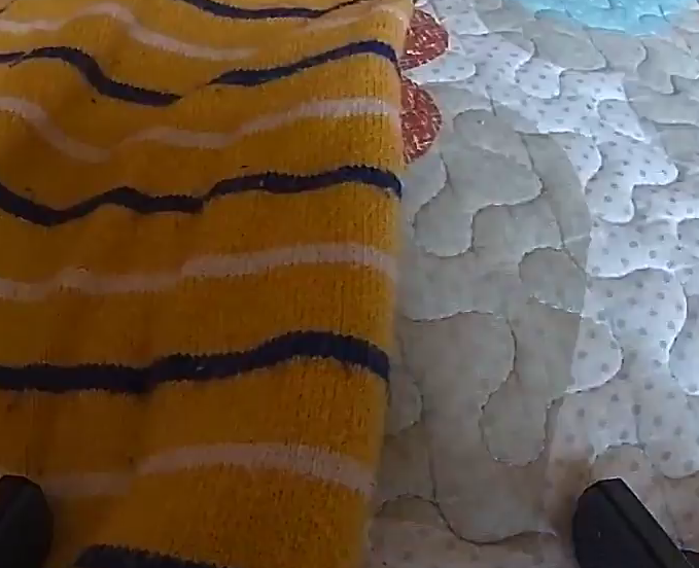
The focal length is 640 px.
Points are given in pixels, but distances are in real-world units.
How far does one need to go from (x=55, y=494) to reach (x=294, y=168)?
7.9cm

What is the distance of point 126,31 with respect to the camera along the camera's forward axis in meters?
0.157

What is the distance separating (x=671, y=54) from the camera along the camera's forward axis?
0.188 metres

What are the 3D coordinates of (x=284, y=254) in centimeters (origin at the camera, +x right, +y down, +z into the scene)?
(-1.2, -0.5, 11.4)

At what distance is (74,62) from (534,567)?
0.501ft

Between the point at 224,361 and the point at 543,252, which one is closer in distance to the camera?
the point at 224,361

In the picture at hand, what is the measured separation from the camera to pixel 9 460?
0.314ft

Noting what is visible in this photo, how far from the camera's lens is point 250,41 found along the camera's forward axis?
0.556 feet

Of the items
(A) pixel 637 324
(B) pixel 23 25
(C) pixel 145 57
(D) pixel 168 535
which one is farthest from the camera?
(B) pixel 23 25

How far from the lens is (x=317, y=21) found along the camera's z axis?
0.566 feet

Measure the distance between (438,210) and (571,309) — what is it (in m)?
0.038

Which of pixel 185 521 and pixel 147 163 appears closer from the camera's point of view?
pixel 185 521

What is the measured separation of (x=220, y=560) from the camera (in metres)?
0.080

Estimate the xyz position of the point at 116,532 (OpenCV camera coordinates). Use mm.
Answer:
(-34, 37, 84)

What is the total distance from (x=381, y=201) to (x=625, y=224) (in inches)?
2.50

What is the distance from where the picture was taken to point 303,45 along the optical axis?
161 mm

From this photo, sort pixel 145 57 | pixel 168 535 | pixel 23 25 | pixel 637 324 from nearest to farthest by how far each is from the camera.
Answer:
pixel 168 535, pixel 637 324, pixel 145 57, pixel 23 25

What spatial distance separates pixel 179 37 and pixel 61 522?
0.133 m

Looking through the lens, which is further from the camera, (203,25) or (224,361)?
(203,25)

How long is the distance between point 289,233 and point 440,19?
0.116 metres

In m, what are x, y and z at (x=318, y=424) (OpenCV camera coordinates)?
(-0.005, 0.021, 0.093)

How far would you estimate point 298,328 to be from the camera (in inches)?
4.07

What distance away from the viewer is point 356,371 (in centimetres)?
9.9
